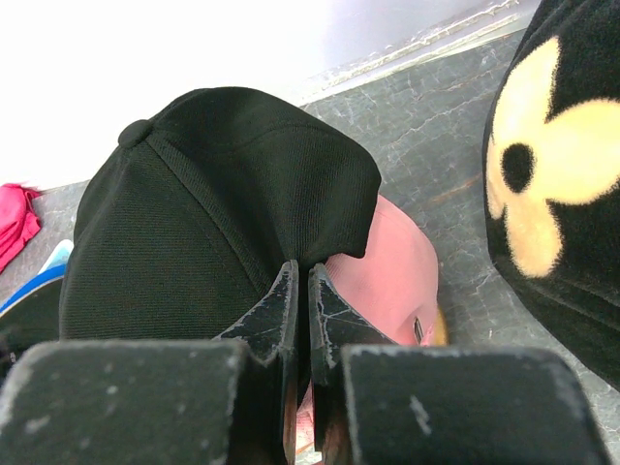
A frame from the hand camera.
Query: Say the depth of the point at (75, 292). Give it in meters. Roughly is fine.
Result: 0.14
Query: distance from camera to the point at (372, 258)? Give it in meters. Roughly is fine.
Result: 0.18
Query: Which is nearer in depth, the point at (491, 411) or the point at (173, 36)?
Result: point at (491, 411)
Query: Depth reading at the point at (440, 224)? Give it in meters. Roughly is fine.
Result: 0.36
